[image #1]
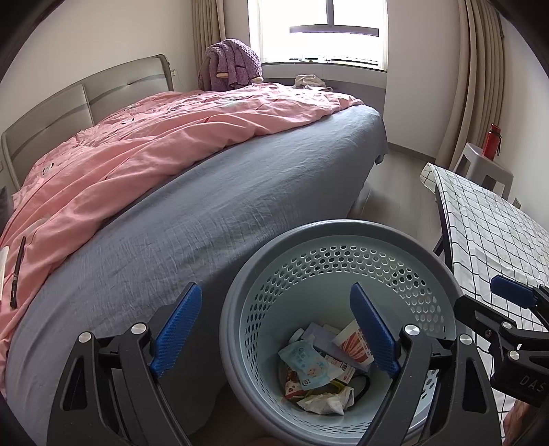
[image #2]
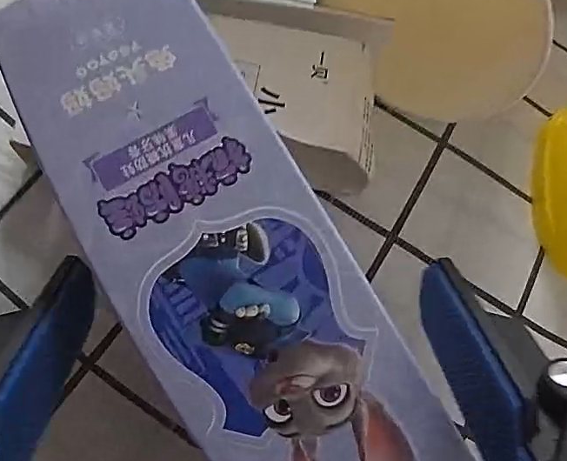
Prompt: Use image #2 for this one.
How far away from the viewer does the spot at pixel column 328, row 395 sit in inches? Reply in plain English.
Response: I'd say 3.8 inches.

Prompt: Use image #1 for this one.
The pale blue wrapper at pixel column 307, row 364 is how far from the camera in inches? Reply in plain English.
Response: The pale blue wrapper at pixel column 307, row 364 sits about 11.9 inches away.

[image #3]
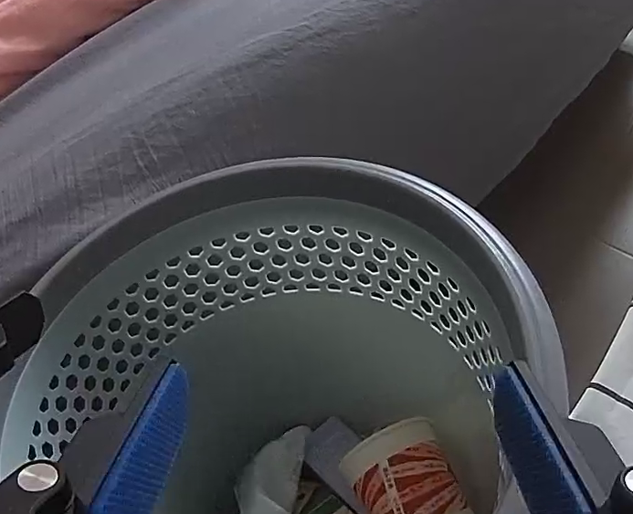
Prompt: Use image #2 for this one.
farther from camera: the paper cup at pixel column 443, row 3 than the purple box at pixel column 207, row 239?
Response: yes

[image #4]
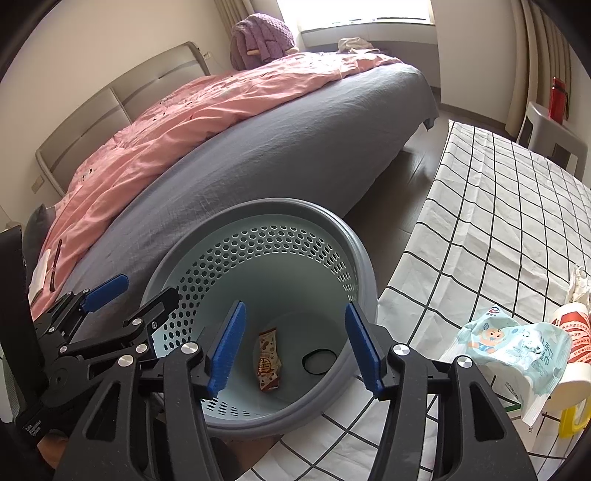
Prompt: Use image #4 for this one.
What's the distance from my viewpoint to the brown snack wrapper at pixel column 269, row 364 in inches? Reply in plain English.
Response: That's 14.9 inches.

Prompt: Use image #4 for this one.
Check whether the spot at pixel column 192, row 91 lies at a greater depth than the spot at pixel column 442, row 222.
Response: yes

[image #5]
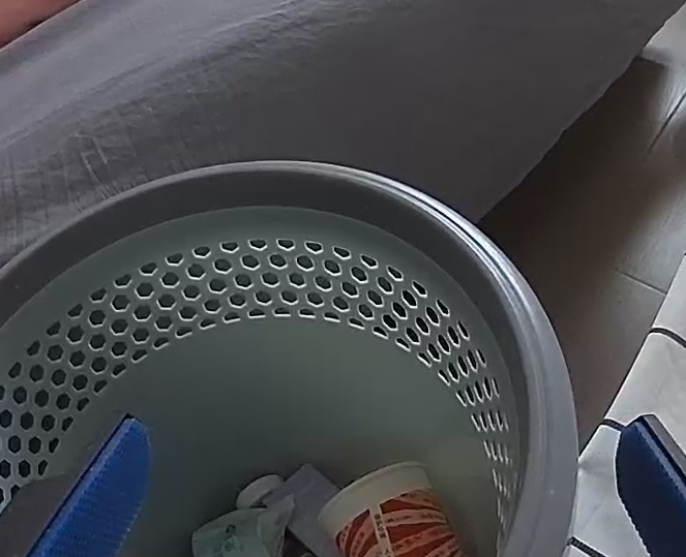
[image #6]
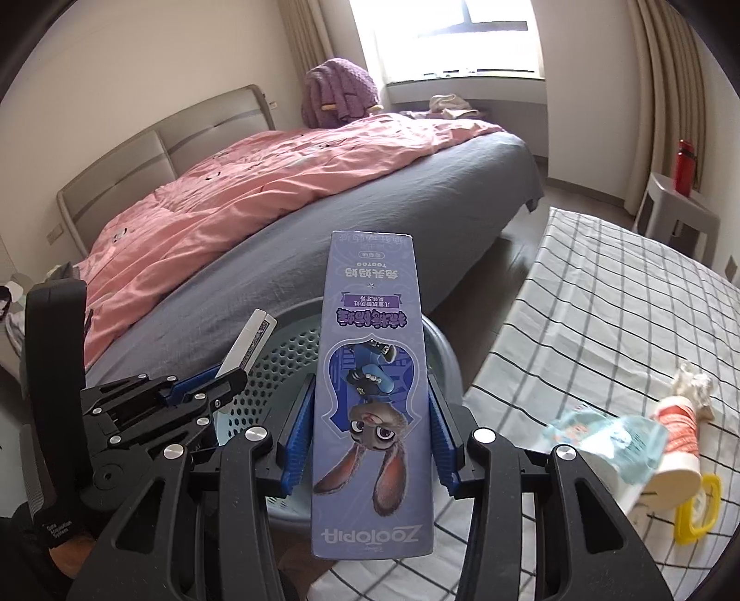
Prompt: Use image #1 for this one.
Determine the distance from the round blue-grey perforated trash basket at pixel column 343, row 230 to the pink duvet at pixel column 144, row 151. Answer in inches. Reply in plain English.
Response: Roughly 14.0 inches in a straight line.

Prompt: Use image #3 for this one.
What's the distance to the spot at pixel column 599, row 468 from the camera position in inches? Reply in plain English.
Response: The depth is 3.1 inches.

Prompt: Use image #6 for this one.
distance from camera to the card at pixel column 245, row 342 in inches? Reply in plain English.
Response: 7.7 inches.

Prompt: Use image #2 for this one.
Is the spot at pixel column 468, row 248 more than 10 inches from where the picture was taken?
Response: no

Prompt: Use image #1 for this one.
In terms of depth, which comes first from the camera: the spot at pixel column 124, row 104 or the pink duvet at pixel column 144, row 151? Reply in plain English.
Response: The pink duvet at pixel column 144, row 151, I think.

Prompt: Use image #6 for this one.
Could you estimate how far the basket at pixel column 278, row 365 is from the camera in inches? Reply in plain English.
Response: Roughly 14.1 inches.

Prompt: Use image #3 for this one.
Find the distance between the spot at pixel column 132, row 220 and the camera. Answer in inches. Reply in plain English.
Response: About 11.6 inches.

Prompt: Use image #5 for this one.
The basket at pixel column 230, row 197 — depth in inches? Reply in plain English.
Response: The camera is 11.4 inches from the basket at pixel column 230, row 197.

